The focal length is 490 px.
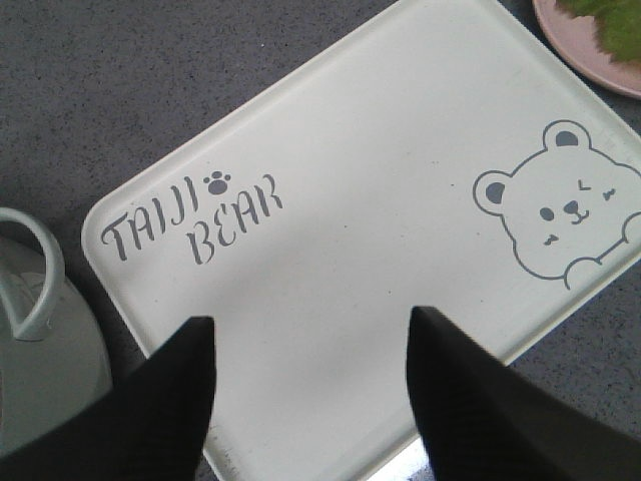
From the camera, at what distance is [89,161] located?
0.40 metres

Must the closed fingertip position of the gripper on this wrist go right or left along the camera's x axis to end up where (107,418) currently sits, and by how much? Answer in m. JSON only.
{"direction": "left", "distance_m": 0.030}

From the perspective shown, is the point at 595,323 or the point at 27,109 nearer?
the point at 595,323

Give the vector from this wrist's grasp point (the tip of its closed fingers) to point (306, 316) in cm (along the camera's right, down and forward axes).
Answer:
(-0.1, 3.9, 23.1)

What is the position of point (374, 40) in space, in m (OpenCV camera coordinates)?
(0.054, -0.148, 0.411)

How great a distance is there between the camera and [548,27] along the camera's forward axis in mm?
384

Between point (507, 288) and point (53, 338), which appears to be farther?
point (507, 288)

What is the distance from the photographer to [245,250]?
37.0cm

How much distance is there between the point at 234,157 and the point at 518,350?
24.8 centimetres

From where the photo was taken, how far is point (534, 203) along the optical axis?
0.36 m

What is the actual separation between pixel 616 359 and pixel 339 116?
26.0 centimetres

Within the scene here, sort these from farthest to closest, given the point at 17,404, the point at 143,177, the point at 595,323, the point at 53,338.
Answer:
the point at 143,177 → the point at 595,323 → the point at 53,338 → the point at 17,404

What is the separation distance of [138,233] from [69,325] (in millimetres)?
97

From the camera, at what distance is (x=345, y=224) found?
37.0cm

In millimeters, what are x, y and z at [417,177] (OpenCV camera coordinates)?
(82, -32, 377)

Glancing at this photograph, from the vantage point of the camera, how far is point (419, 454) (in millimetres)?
325

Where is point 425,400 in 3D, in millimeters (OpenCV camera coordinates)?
(25, 39, 107)

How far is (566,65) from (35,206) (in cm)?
43.0

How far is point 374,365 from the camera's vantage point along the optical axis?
338mm

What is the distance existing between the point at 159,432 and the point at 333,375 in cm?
27.3

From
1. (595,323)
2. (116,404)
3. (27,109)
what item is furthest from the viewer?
(27,109)

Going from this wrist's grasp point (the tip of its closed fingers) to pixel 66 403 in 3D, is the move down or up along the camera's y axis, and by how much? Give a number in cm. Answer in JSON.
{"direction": "down", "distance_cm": 7.0}

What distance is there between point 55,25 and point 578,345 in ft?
1.63

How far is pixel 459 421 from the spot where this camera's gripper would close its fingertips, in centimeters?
4.2

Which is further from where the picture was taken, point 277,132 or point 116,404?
point 277,132

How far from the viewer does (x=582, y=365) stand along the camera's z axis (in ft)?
1.10

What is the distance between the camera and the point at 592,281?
0.35m
